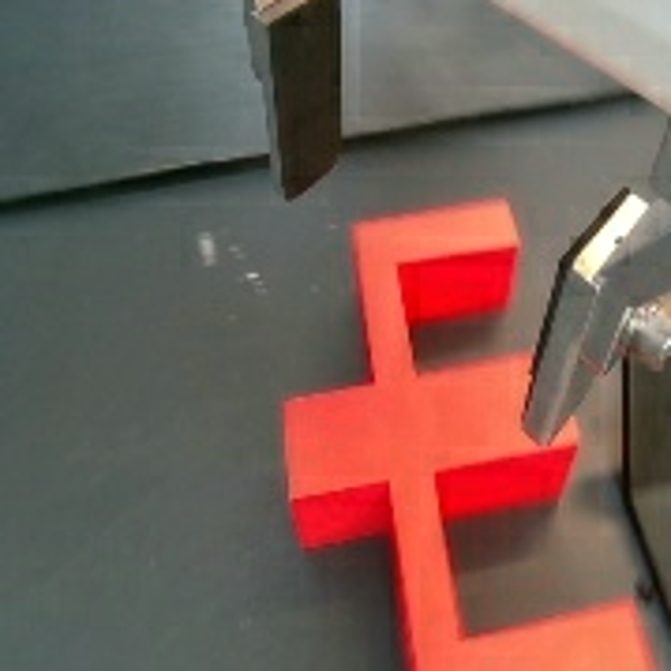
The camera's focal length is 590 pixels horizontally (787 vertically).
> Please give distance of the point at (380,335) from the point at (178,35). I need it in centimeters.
approx 17.0cm
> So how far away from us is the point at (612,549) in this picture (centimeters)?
Looks like 20.4cm.
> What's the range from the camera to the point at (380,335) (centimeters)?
I'd estimate 22.1cm.
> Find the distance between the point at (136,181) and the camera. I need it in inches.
Depth: 12.6in.
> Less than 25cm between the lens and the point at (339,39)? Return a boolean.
true
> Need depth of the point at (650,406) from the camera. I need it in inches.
Roughly 7.9in.
